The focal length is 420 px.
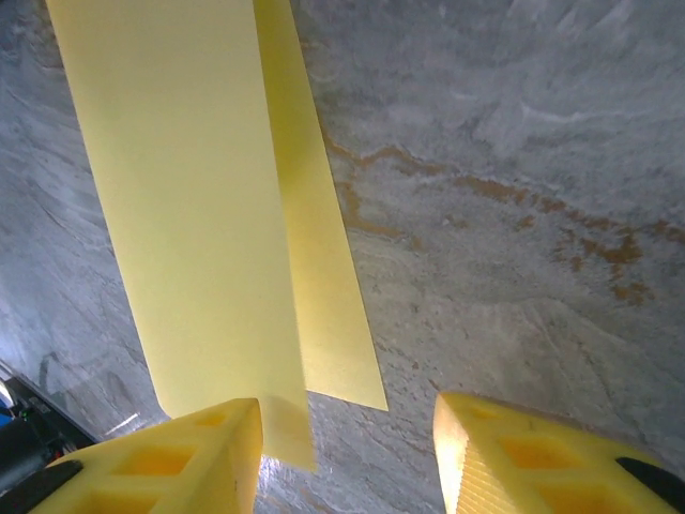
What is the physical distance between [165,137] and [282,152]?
1.90 inches

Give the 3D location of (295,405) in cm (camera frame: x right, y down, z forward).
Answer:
(-1.5, 4.7, 13.4)

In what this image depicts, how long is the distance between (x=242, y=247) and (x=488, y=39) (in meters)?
0.083

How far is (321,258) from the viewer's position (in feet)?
0.344

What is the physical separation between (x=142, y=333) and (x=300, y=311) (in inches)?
4.13

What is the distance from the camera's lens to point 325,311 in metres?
0.111

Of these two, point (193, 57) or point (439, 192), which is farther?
point (193, 57)

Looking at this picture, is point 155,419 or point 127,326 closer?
point 127,326

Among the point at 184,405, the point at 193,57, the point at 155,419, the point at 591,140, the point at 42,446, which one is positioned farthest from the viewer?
the point at 42,446

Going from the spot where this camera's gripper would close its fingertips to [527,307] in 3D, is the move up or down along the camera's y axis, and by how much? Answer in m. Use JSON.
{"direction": "up", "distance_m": 0.026}

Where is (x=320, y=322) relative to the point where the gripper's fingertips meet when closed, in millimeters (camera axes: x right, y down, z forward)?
(-7, -18, 20)

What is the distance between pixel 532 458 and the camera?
0.237ft

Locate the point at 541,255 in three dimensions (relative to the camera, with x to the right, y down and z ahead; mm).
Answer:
(34, 0, 72)

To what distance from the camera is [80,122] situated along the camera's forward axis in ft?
0.511

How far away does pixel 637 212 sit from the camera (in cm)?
6.2

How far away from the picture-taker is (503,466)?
62 millimetres

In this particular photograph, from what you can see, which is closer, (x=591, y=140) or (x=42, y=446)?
(x=591, y=140)

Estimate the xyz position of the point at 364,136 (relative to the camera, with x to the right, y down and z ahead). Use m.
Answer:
(0.004, -0.025, 0.085)

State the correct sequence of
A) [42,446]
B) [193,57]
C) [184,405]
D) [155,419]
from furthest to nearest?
1. [42,446]
2. [155,419]
3. [184,405]
4. [193,57]

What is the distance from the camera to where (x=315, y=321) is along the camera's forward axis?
11.5 centimetres

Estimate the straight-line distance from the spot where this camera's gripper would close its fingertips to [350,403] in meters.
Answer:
0.026

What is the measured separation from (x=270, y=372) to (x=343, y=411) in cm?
2.8

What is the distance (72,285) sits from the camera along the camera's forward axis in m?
0.230

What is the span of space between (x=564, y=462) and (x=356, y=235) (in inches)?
2.28

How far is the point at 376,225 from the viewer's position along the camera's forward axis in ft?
0.300

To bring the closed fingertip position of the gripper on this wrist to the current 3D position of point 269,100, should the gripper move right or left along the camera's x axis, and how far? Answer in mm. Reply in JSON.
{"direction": "left", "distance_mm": 18}
